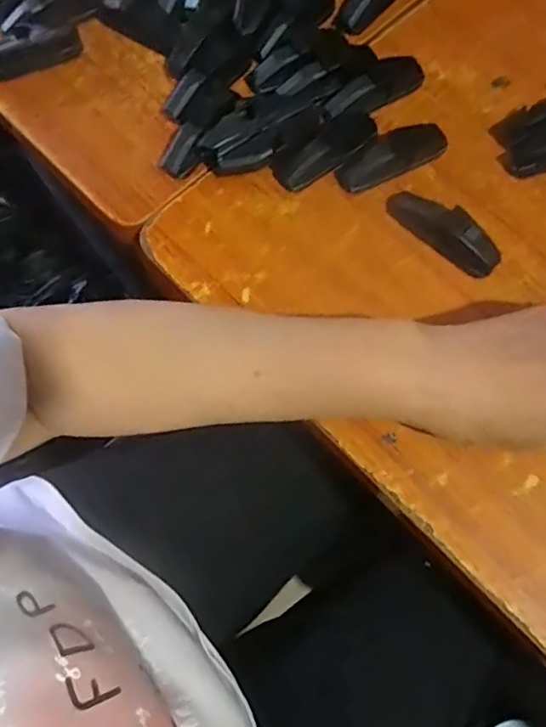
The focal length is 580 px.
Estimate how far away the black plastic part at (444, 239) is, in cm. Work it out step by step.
Endpoints: (397, 192), (497, 266)
Real size ≈ 7.7 cm
Size in pixels = √((497 − 397)² + (266 − 192)²) = 124 px
Distance from the camera = focal length × real size ÷ size in pixels = 580 × 7.7 ÷ 124 = 36.0 cm
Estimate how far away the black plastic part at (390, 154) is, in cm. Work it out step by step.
Endpoints: (336, 179), (443, 132)
Real size ≈ 7.6 cm
Size in pixels = √((443 − 336)² + (179 − 132)²) = 117 px
Distance from the camera = focal length × real size ÷ size in pixels = 580 × 7.6 ÷ 117 = 37.7 cm
